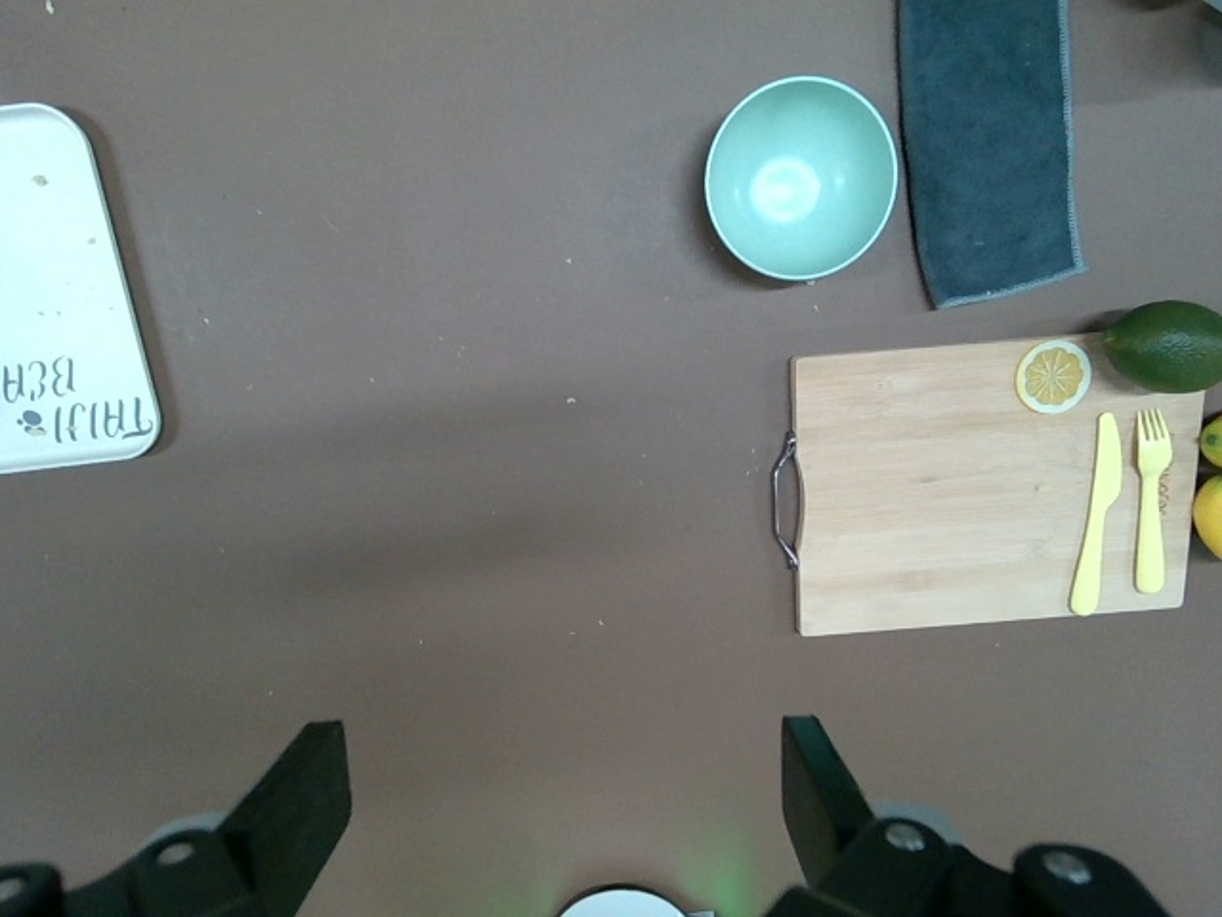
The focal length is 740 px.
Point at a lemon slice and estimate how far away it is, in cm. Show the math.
Position in the image: (1054, 371)
Edge pixels: (1016, 377), (1091, 377)
Apparent size = 1091 - 1016 = 75 px
Actual size: about 5.9 cm
Distance from the camera = focal length * actual size / apparent size = 740 * 5.9 / 75 = 58.2 cm
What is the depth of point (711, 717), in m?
0.657
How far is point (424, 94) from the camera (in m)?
0.541
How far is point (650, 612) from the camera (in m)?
0.634
